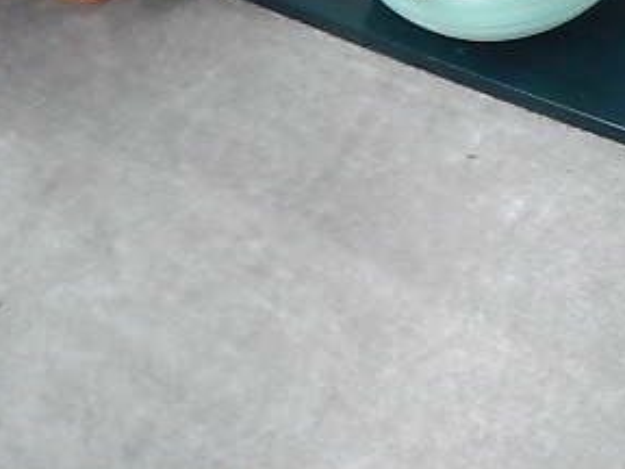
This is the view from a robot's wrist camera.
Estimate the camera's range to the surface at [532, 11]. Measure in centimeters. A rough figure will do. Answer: 31
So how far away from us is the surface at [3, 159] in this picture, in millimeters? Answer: 396
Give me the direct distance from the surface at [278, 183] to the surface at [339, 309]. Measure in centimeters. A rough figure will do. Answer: 6
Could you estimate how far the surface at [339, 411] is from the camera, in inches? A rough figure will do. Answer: 12
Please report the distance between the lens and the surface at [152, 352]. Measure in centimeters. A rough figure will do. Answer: 34
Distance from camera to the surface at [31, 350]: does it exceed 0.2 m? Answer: Yes.
